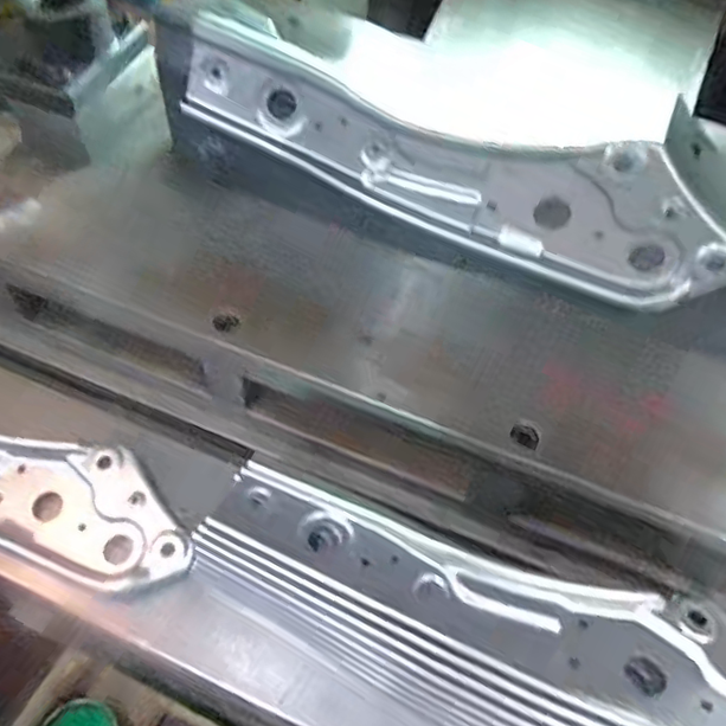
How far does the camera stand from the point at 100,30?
0.60 metres

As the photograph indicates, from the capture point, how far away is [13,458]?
0.57 meters

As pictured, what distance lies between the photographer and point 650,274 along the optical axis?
52.0 cm

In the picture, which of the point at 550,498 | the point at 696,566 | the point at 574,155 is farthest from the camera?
the point at 550,498

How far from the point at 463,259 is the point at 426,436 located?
0.536ft

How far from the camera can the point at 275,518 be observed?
20.00 inches

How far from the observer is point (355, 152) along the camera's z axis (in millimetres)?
535

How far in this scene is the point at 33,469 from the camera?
1.889 ft

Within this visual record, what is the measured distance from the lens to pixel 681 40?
117.1 centimetres

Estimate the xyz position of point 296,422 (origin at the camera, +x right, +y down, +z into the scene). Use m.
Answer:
(-0.062, 0.054, 0.614)

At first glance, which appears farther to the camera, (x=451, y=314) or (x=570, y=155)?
(x=451, y=314)

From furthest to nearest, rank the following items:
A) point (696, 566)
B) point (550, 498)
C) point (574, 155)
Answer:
point (550, 498) → point (696, 566) → point (574, 155)

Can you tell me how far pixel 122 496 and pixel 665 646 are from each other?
42.7 cm

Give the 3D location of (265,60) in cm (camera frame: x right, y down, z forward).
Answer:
(-7.5, -23.1, 51.6)

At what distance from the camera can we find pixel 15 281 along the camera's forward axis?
627 millimetres

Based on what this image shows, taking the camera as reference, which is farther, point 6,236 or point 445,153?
point 6,236

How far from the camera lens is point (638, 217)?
0.50 meters

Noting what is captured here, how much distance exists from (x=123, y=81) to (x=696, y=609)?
25.86 inches

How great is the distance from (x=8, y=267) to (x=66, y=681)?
39.7 centimetres

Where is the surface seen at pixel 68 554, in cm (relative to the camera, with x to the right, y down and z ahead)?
(-24.9, 16.1, 55.0)

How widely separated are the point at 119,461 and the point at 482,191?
0.38 m

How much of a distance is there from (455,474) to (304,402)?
0.15 meters

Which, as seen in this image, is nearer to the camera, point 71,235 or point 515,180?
point 515,180
